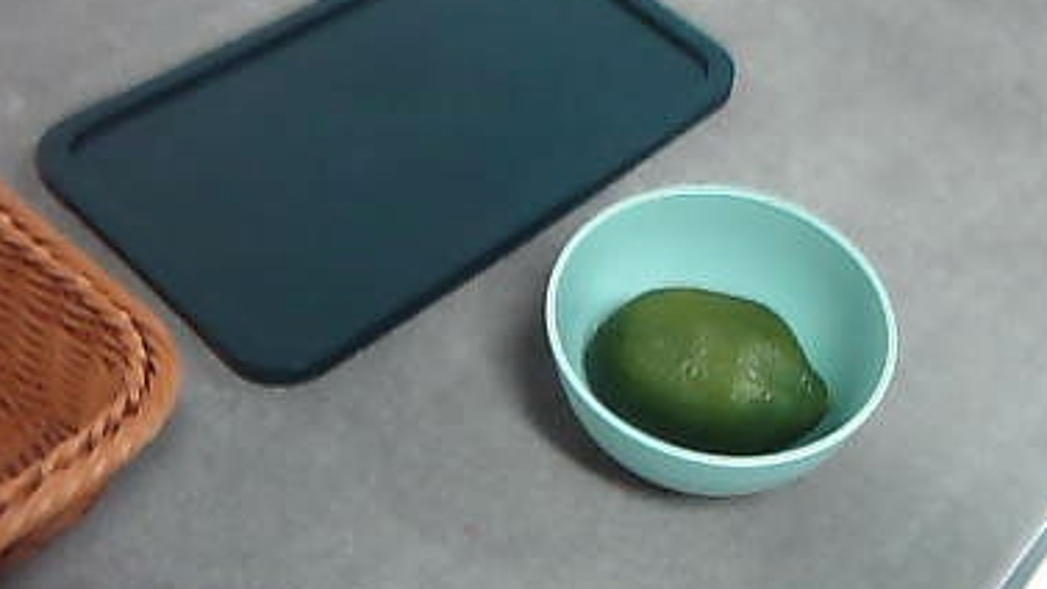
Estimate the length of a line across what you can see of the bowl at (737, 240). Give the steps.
Physical size ≈ 11.7 cm
Edge pixels: (673, 187), (774, 488)
Size in the image = sqrt((774 - 673)^2 + (488 - 187)^2) = 317 px
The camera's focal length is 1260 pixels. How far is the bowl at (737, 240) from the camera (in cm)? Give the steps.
Depth = focal length * physical size / size in the image = 1260 * 11.7 / 317 = 46.5 cm
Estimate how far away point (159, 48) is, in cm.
55.6
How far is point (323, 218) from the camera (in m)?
0.502
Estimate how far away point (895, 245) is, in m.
0.536
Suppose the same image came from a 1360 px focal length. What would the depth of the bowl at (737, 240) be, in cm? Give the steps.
Depth = focal length * physical size / size in the image = 1360 * 11.7 / 317 = 50.2 cm
